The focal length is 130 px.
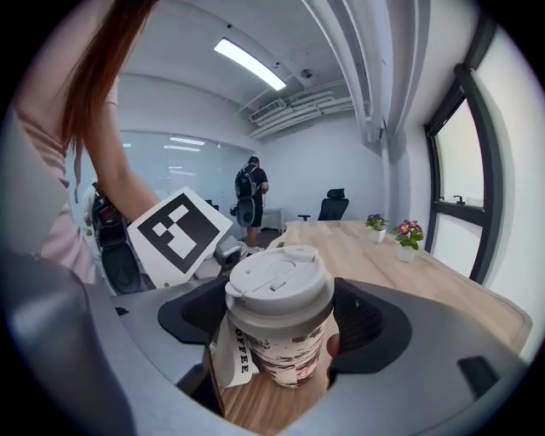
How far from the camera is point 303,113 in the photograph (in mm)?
2336

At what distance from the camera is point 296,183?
3.095 meters

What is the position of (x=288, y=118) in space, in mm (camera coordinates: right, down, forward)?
(225, -2282, 2516)

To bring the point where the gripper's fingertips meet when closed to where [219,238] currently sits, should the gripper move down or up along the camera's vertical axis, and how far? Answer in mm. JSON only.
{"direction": "up", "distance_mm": 33}

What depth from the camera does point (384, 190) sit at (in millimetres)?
1720

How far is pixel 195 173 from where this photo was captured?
235.6 cm

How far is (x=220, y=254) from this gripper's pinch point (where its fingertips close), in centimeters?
5.1

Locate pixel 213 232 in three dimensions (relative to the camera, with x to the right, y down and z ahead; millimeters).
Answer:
(-61, 13, 112)

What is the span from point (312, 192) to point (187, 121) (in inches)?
122.96

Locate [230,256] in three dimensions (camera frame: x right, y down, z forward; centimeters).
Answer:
(-4.6, 3.7, 11.5)

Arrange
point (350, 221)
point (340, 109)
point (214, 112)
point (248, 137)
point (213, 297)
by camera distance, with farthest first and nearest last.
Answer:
point (248, 137)
point (214, 112)
point (340, 109)
point (350, 221)
point (213, 297)

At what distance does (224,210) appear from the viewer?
3050 millimetres

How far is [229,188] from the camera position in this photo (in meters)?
3.101

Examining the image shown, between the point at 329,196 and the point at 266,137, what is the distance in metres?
2.704

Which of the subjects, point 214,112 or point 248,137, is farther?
point 248,137

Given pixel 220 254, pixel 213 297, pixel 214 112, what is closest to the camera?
pixel 213 297

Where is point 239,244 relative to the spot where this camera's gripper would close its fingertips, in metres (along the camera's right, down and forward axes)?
(-0.031, -0.027, 0.015)

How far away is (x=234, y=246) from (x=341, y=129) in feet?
10.464

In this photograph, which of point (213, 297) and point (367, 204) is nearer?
point (213, 297)

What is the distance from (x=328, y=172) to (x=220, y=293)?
2953 mm

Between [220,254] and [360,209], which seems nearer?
[220,254]

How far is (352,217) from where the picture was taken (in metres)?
2.419

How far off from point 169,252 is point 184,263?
14mm

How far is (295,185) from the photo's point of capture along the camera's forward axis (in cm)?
311.8

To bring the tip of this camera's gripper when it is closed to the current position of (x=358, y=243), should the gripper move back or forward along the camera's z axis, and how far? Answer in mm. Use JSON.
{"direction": "forward", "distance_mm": 490}

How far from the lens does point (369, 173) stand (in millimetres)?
2108

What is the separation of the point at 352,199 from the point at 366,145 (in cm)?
113.7
